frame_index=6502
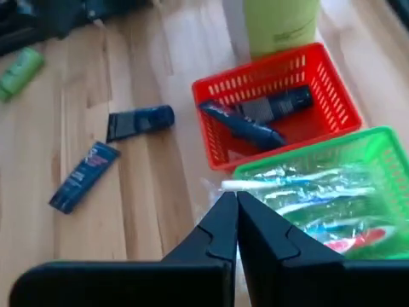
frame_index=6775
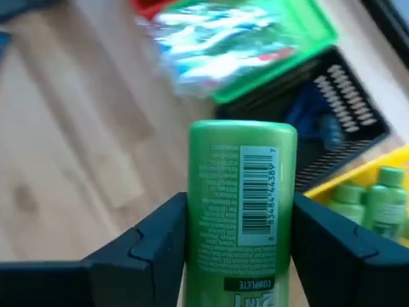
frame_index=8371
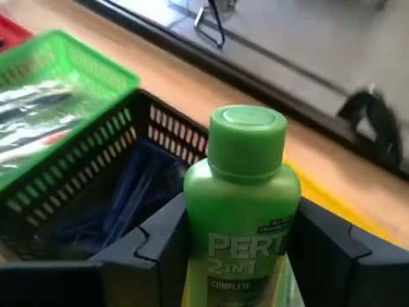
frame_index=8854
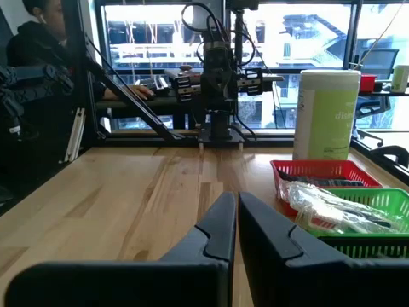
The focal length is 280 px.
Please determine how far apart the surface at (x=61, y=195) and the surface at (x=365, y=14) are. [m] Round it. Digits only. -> 3.71
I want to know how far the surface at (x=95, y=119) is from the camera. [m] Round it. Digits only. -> 0.74
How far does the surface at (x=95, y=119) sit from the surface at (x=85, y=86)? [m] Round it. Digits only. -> 0.09
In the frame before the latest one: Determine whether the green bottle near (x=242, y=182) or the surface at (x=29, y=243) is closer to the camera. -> green bottle near (x=242, y=182)
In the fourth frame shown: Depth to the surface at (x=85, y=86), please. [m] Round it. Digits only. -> 0.70
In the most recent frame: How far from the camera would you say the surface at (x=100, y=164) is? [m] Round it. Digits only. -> 0.64
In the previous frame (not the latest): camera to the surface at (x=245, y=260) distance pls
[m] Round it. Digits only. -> 0.08
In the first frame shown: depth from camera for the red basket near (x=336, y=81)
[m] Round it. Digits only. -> 0.28
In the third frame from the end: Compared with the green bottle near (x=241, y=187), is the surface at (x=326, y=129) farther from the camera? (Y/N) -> Y
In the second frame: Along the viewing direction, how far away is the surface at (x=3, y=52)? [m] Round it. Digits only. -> 0.30
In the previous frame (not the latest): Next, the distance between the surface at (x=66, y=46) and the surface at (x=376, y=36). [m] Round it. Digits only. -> 2.24
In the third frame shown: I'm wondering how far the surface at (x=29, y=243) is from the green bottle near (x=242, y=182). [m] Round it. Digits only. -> 0.19
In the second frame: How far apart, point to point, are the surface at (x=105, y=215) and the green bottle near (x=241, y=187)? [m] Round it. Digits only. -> 0.24
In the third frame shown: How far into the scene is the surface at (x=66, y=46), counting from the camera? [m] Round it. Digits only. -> 0.28
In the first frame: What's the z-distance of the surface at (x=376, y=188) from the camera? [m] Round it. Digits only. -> 0.26
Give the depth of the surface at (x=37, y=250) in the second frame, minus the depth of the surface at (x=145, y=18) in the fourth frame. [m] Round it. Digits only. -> -2.93
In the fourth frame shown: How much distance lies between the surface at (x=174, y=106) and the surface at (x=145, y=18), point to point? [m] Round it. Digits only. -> 2.58
